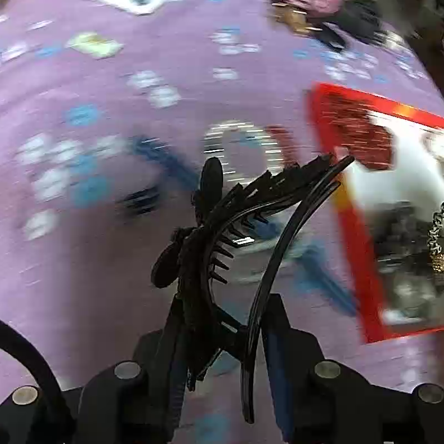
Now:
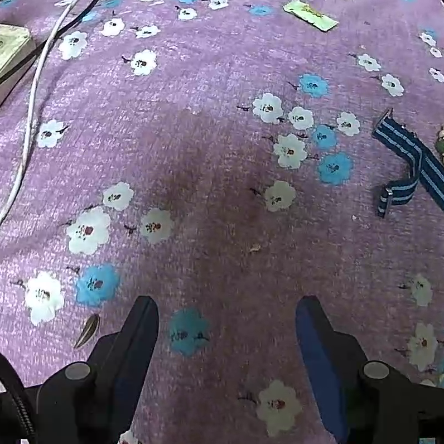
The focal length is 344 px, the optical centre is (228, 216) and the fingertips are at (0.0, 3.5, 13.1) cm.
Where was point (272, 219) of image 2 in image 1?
[36, 244]
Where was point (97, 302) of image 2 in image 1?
out of view
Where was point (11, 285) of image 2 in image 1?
out of view
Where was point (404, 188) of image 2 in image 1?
[147, 197]
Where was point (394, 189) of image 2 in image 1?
[138, 199]
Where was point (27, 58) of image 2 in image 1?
out of view
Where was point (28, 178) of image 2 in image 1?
out of view
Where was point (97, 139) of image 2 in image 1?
out of view
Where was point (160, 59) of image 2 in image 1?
out of view
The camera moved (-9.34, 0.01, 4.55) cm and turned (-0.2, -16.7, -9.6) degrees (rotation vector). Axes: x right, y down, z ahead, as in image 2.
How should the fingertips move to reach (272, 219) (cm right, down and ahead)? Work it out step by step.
Match in image 1: (36, 244)
Lens distortion: too large to triangulate
Estimated depth ≈ 19.2 cm
Right of the camera = (x − centre x) × depth ÷ focal length = (272 − 228) × 19.2 ÷ 344 = 2.5 cm
Down from the camera = (y − centre y) × depth ÷ focal length = (219 − 216) × 19.2 ÷ 344 = 0.2 cm
From the fingertips = (right, down, depth) − fingertips = (2.5, 0.2, 19.2) − (0.0, 3.5, 13.1) = (2.5, -3.3, 6.1) cm
Between the fingers? no
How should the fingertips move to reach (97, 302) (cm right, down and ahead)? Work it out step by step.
Match in image 1: out of view, so can't triangulate
Estimated depth ≈ 16.2 cm
Right of the camera ≈ -6.6 cm
Down from the camera ≈ 4.4 cm
From the fingertips = (right, down, depth) − fingertips = (-6.6, 4.4, 16.2) − (0.0, 3.5, 13.1) = (-6.6, 0.9, 3.1) cm
Between the fingers? no
